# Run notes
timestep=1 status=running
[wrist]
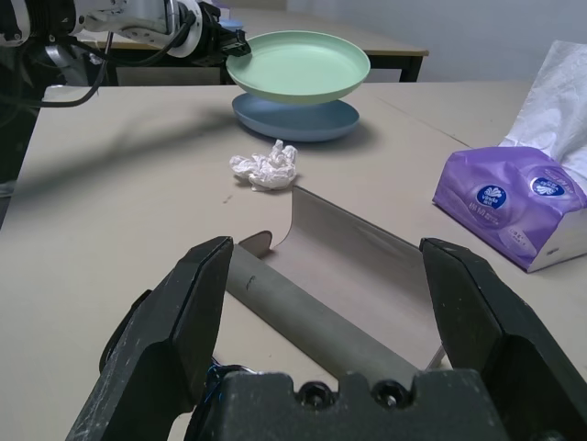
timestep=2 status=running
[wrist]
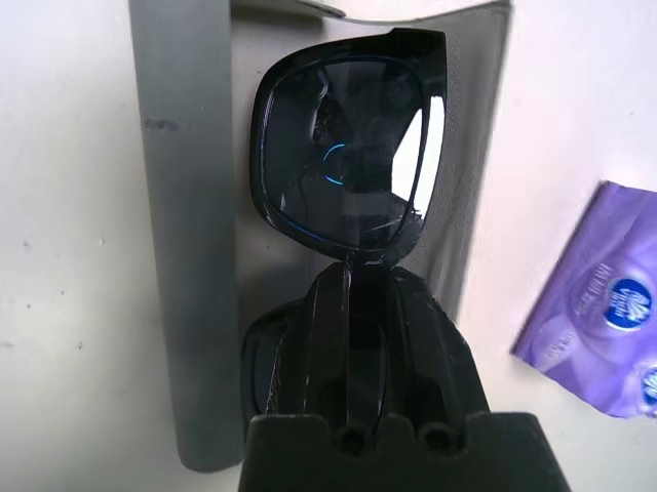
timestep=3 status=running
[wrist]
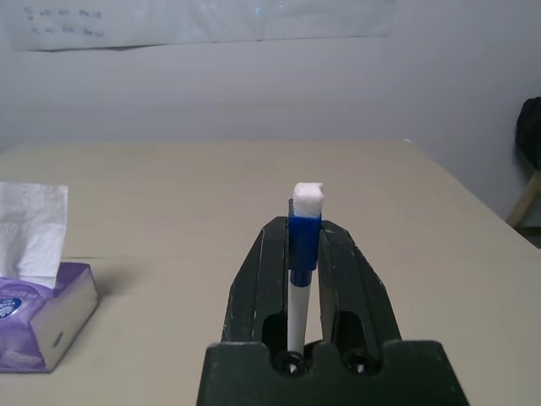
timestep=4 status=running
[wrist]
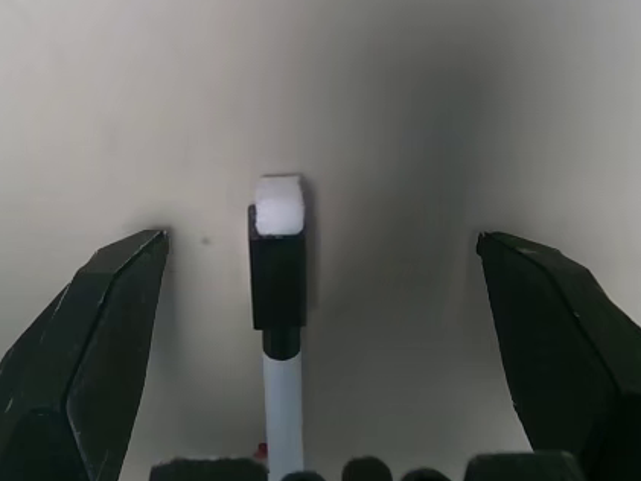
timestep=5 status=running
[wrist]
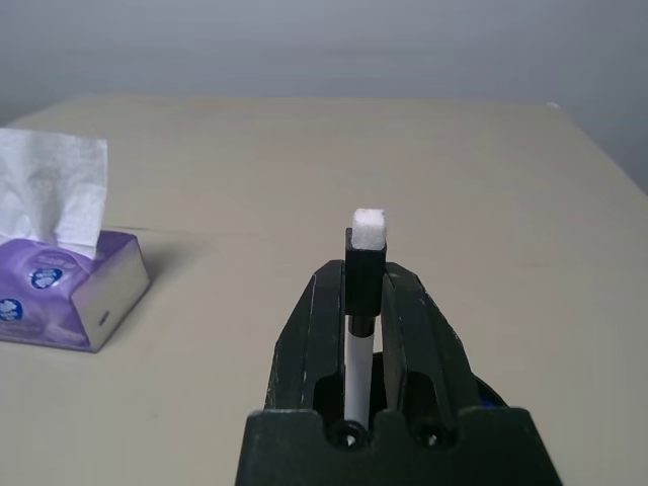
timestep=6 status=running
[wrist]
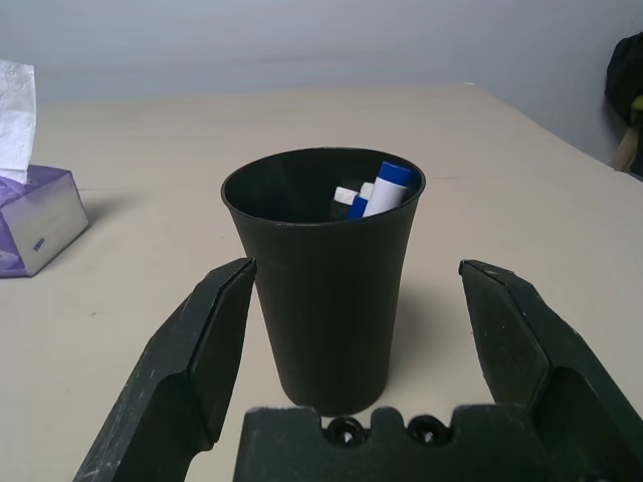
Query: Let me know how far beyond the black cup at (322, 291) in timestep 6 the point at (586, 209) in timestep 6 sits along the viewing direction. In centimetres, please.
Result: Close to 22.5 cm.
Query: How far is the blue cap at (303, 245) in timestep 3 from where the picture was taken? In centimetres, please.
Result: 12.7 cm or so.
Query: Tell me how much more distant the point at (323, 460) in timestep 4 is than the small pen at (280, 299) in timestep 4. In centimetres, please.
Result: The point at (323, 460) in timestep 4 sits 4.1 cm further back.
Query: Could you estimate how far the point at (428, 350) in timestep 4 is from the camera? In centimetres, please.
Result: I'd say 14.1 cm.
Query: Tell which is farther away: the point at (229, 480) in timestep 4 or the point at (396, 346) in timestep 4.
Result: That would be the point at (396, 346) in timestep 4.
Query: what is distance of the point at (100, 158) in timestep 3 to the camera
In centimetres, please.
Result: Maybe 91.3 cm.
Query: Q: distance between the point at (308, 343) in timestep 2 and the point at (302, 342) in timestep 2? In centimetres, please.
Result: I'd say 0.3 cm.
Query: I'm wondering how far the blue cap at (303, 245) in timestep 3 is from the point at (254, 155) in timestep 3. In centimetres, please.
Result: Approximately 79.0 cm.
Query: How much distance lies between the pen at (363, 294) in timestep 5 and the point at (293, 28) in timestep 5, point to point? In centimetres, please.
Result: That's roughly 130.3 cm.
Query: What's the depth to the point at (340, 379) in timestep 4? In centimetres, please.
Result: About 14.2 cm from the camera.
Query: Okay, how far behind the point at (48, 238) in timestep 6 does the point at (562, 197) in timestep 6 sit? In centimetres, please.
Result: It's 5.8 cm farther away.
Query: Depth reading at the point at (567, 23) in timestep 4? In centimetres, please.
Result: Around 10.6 cm.
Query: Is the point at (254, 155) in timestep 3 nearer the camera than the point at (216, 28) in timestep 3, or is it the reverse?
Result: The nearer one is the point at (254, 155) in timestep 3.
